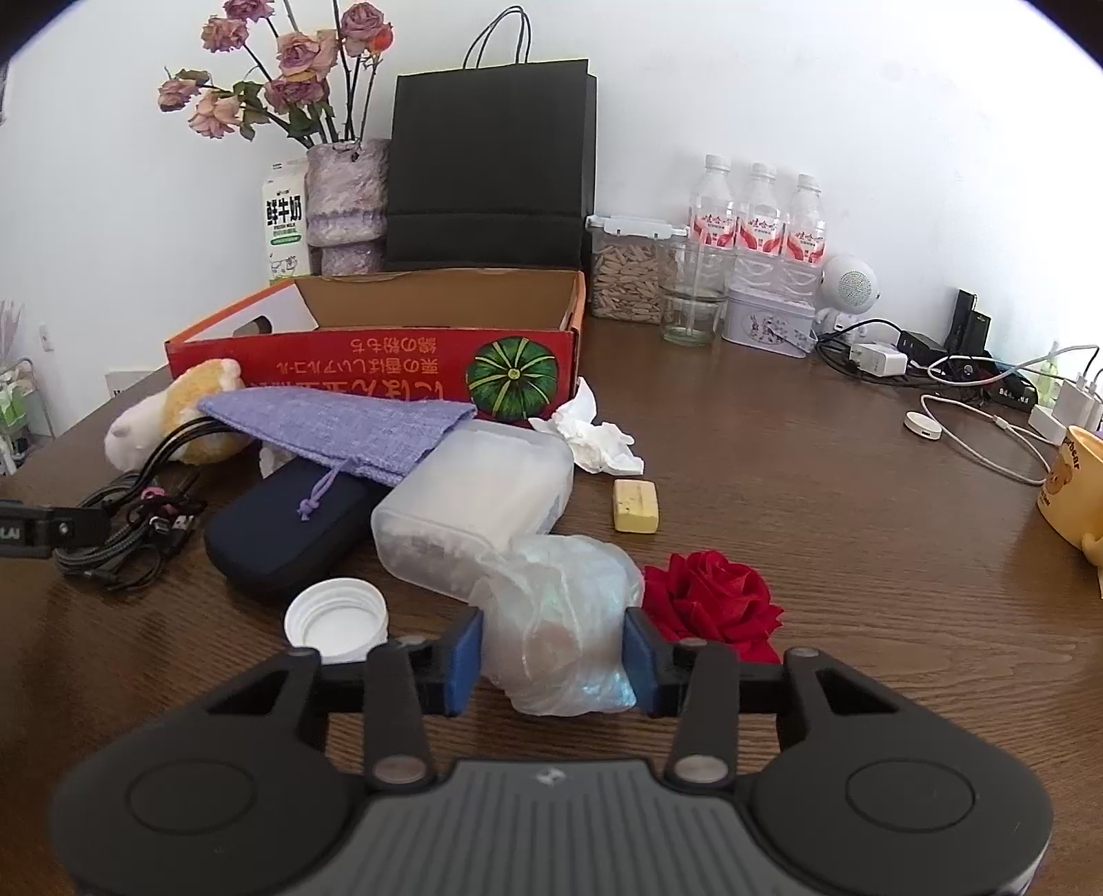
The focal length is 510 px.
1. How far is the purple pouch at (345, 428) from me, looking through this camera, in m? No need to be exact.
Close to 0.24 m.
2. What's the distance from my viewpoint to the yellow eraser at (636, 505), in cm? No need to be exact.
The depth is 25 cm.
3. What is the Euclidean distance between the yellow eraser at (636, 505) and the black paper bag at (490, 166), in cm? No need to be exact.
The distance is about 48 cm.
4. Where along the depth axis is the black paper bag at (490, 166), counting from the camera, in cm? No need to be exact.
51 cm or so.
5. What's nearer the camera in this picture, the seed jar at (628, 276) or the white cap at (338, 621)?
The white cap, it seems.
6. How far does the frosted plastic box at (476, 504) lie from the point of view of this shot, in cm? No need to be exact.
It's roughly 20 cm from the lens.
